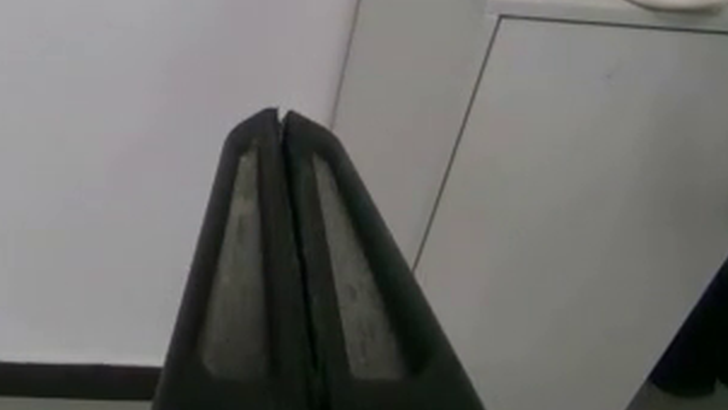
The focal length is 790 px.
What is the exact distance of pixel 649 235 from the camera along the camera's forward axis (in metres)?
0.537

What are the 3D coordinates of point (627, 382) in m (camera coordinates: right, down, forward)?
(0.191, 0.131, 0.632)

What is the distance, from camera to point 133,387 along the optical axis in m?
0.845

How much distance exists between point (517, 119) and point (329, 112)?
268 millimetres

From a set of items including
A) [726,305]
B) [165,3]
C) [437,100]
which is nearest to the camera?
[437,100]

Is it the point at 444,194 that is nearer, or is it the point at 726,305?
the point at 444,194

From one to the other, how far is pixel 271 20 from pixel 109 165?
19.6cm

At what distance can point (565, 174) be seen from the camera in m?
0.486

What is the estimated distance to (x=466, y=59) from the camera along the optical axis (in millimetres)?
425

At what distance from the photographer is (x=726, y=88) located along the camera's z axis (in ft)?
1.557

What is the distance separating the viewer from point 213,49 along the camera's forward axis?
63.1 cm

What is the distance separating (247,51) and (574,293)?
0.310 m

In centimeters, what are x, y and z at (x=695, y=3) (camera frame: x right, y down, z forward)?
(16.3, -10.2, 42.5)

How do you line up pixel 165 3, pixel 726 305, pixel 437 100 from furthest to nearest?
pixel 726 305, pixel 165 3, pixel 437 100

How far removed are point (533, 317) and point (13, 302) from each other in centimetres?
50.0

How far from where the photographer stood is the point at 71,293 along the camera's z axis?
0.754 metres

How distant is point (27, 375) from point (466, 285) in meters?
0.523

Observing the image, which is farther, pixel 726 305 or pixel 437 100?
pixel 726 305

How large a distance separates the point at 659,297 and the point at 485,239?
150 mm

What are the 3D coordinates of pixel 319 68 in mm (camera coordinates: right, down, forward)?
(-41, -116, 663)

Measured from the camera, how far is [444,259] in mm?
504

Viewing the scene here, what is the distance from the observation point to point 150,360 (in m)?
0.834

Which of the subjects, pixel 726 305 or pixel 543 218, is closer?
pixel 543 218
